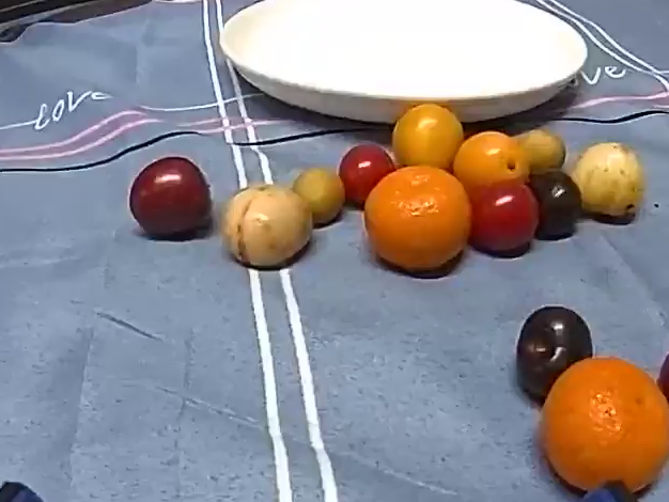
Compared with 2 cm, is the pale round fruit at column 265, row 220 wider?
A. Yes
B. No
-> A. Yes
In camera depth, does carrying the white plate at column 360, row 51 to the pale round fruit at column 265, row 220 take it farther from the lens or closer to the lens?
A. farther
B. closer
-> B. closer
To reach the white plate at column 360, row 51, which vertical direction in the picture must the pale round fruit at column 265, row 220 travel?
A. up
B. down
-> A. up
